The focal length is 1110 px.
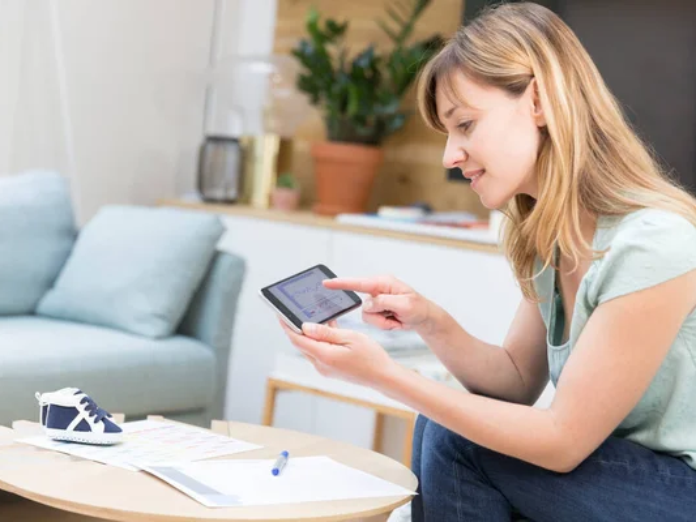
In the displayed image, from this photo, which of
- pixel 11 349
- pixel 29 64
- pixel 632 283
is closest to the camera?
pixel 632 283

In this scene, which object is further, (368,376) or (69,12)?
(69,12)

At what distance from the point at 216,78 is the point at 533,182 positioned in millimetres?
2496

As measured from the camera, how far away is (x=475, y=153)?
1.55 meters

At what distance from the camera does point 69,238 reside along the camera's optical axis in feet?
10.0

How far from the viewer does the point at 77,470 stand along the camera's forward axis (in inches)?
58.2

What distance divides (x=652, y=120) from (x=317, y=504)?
1753 millimetres

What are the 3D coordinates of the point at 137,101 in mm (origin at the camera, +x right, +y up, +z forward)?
(-720, 548, 3807)

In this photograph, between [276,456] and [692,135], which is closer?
[276,456]

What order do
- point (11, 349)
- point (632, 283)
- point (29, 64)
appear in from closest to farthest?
point (632, 283) → point (11, 349) → point (29, 64)

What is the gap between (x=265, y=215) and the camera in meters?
3.45

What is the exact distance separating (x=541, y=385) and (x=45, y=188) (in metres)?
1.68

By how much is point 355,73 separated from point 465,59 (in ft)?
6.27

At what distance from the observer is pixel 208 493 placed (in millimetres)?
1394

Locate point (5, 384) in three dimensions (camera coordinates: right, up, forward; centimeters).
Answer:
(-74, -27, 240)

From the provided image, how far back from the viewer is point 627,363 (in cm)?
141

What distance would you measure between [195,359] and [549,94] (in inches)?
59.2

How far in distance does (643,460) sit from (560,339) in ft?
0.86

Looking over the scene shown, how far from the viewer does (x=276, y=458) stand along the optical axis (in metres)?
1.63

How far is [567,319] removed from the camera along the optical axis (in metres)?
1.65

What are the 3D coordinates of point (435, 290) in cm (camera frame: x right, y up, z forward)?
(24, -8, 299)

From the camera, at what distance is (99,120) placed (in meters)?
3.71

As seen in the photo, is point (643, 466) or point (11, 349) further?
point (11, 349)
